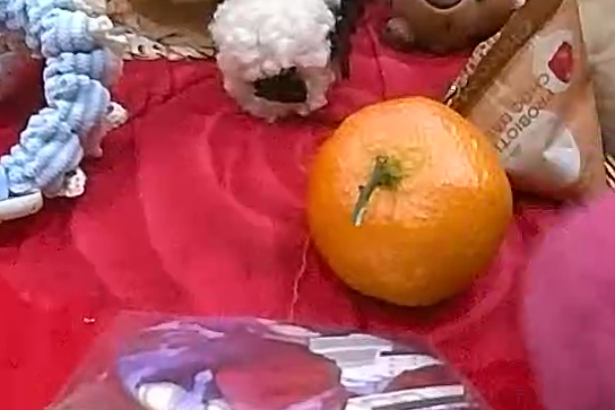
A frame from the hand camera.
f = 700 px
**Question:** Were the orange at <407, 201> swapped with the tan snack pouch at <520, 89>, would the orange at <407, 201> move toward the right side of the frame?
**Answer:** Yes

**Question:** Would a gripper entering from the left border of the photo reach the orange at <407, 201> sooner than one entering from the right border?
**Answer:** No

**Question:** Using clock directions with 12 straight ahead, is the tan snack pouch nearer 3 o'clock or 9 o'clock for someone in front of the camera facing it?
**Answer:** 9 o'clock

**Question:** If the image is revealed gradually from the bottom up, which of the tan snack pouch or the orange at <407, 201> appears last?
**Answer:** The tan snack pouch

